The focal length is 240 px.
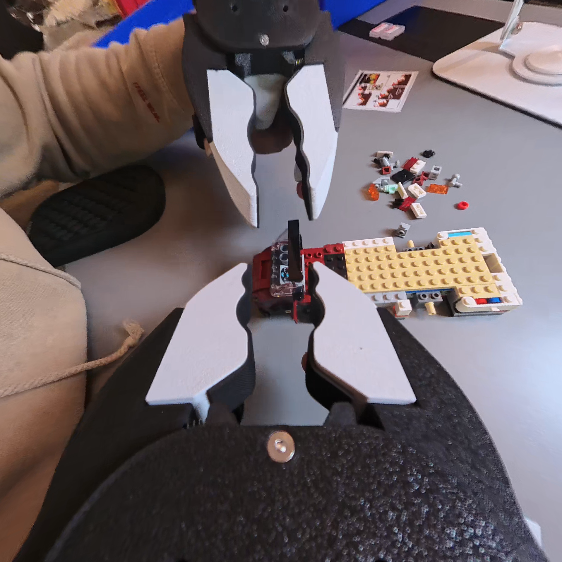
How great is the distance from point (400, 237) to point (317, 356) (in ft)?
0.592

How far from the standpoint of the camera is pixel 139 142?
0.282 metres

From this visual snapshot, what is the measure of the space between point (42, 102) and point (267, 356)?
353 mm

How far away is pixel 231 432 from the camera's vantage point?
52 mm

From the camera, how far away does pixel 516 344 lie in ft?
0.519

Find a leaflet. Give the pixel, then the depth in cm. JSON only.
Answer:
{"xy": [380, 90], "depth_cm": 32.8}

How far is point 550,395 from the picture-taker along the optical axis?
0.142 metres

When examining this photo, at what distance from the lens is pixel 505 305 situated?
15.3 cm

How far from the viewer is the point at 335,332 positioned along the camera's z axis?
0.270 feet

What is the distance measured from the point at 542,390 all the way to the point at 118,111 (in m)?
0.432

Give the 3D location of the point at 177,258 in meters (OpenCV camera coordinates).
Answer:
(-0.111, -0.024, 0.252)

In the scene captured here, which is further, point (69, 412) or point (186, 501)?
point (69, 412)

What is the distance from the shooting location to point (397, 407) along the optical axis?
6.1cm

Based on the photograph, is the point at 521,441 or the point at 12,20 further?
the point at 12,20

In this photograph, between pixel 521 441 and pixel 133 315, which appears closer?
pixel 521 441

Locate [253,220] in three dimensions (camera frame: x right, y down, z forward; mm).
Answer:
(-18, -39, 153)

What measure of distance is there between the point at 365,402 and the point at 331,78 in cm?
18.1

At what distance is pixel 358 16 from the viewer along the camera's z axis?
1.497ft
